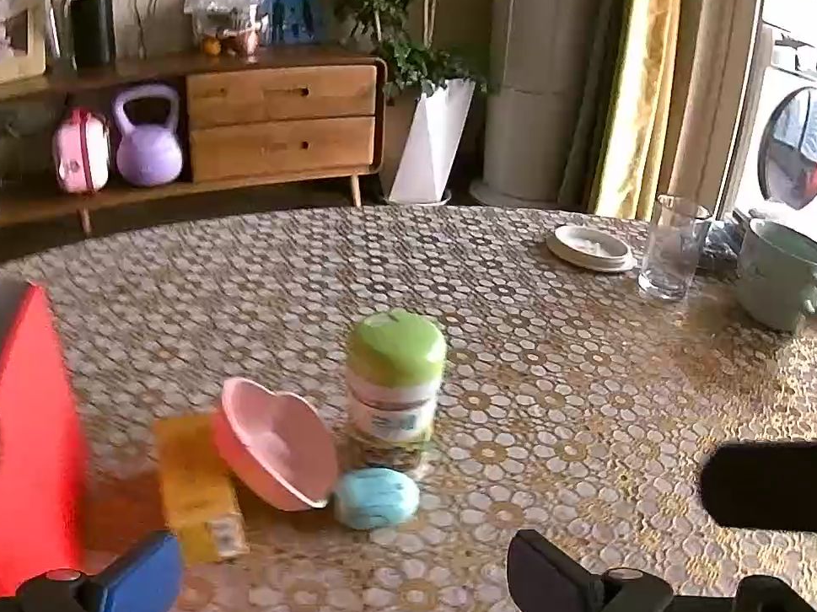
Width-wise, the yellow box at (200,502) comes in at 32 millimetres.
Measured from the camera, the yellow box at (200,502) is 263 millimetres away.
